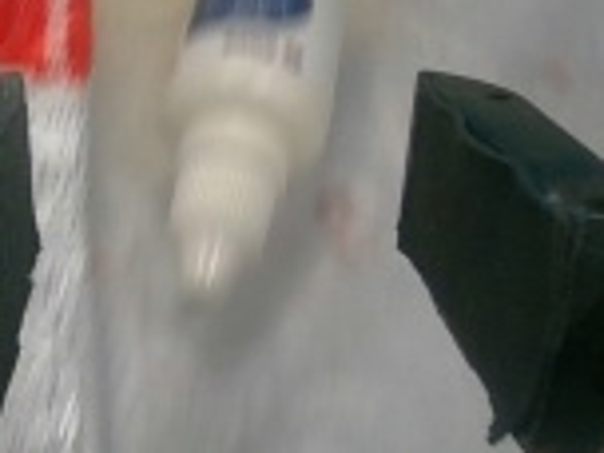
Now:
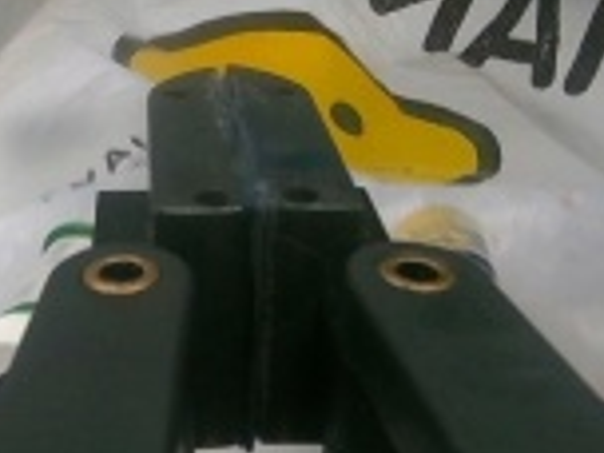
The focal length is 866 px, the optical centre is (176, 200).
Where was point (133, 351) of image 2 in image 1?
on the gripper
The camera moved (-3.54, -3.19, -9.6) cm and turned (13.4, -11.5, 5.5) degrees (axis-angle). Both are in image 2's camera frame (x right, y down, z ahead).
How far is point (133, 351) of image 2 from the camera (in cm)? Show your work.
Match in image 1: it moves with the camera, so can't triangulate
Depth ≈ 6.8 cm
